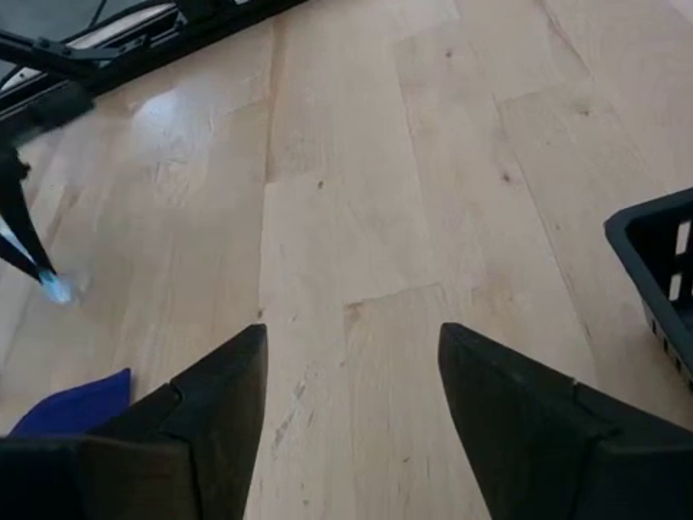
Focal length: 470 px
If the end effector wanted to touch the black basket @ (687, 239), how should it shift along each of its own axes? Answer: It needs 10 cm right, 1 cm up and 4 cm forward.
